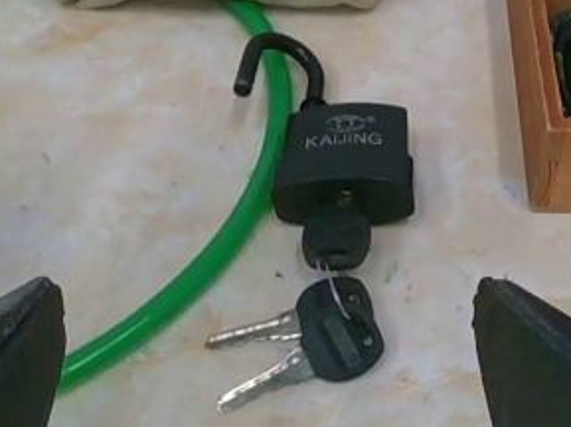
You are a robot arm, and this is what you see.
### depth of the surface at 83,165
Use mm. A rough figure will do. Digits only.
360

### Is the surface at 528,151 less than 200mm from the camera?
Nope

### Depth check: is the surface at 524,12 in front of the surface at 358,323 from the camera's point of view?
Nope

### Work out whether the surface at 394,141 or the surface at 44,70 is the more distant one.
surface at 44,70

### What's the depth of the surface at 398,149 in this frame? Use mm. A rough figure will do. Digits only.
311

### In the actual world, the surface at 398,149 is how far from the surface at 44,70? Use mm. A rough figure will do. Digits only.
201

